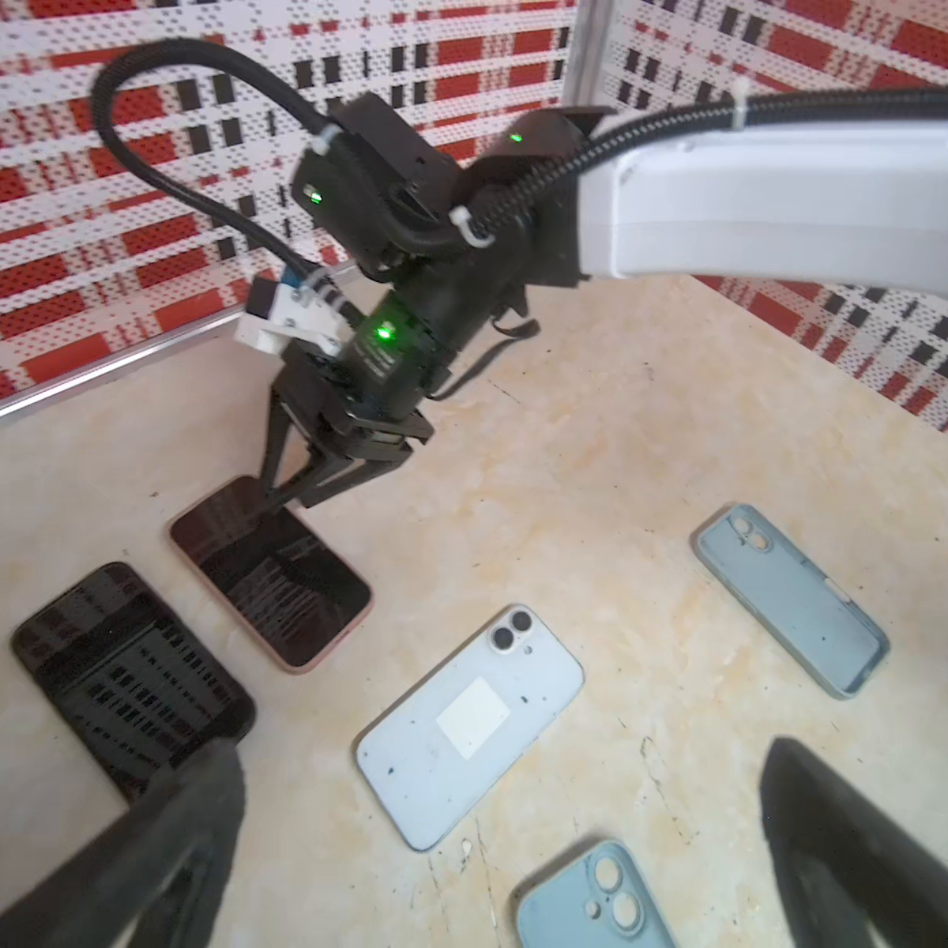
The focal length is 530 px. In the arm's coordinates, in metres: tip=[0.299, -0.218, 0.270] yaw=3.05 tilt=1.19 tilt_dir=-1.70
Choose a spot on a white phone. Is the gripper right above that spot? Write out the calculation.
White phone: pixel (450, 739)
Going straight down, the gripper lands at: (449, 907)
Error right in the picture ~ -0.004 m
Error up in the picture ~ 0.078 m
Picture right, in the arm's axes = (cos(yaw), sin(yaw)) = (cos(3.05), sin(3.05)) = (-0.996, 0.091)
Picture up, in the arm's axes = (-sin(yaw), cos(yaw)) = (-0.091, -0.996)
Move = error right * picture right + error up * picture up = -0.004 * (-0.996, 0.091) + 0.078 * (-0.091, -0.996) = (-0.003, -0.078) m
Goal = tip + move = (0.299, -0.218) + (-0.003, -0.078) = (0.296, -0.296) m
Distance to move = sqrt((-0.003)**2 + (-0.078)**2) = 0.078 m
Lined up (within 0.02 m)? 0.078 >= 0.02, so no
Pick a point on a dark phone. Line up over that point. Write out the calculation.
Dark phone: pixel (123, 669)
Going straight down, the gripper lands at: (449, 907)
Error right in the picture ~ -0.206 m
Error up in the picture ~ 0.107 m
Picture right, in the arm's axes = (cos(yaw), sin(yaw)) = (cos(3.05), sin(3.05)) = (-0.996, 0.091)
Picture up, in the arm's axes = (-sin(yaw), cos(yaw)) = (-0.091, -0.996)
Move = error right * picture right + error up * picture up = -0.206 * (-0.996, 0.091) + 0.107 * (-0.091, -0.996) = (0.195, -0.125) m
Goal = tip + move = (0.299, -0.218) + (0.195, -0.125) = (0.494, -0.343) m
Distance to move = sqrt(0.195**2 + (-0.125)**2) = 0.232 m
Lined up before moving (within 0.02 m)? 0.232 >= 0.02, so no
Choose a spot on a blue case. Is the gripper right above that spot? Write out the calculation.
Blue case: pixel (814, 617)
Going straight down, the gripper lands at: (449, 907)
Error right in the picture ~ 0.275 m
Error up in the picture ~ 0.169 m
Picture right, in the arm's axes = (cos(yaw), sin(yaw)) = (cos(3.05), sin(3.05)) = (-0.996, 0.091)
Picture up, in the arm's axes = (-sin(yaw), cos(yaw)) = (-0.091, -0.996)
Move = error right * picture right + error up * picture up = 0.275 * (-0.996, 0.091) + 0.169 * (-0.091, -0.996) = (-0.289, -0.143) m
Goal = tip + move = (0.299, -0.218) + (-0.289, -0.143) = (0.010, -0.361) m
Distance to move = sqrt((-0.289)**2 + (-0.143)**2) = 0.322 m
Lined up (within 0.02 m)? 0.322 >= 0.02, so no
